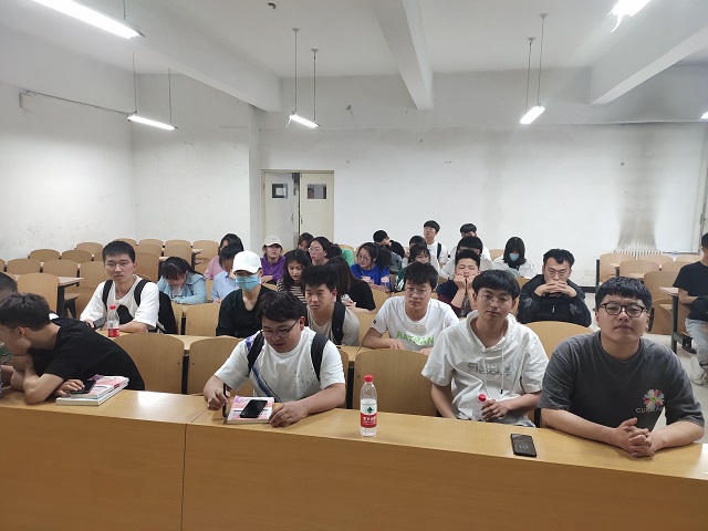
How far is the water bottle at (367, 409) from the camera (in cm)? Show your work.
Edges: (369, 374), (369, 436)
Actual span ≈ 23.2 cm
Span in pixels = 436 - 374 = 62 px
Focal length ≈ 470 px
Distance = focal length * actual span / span in pixels = 470 * 23.2 / 62 = 175.9 cm
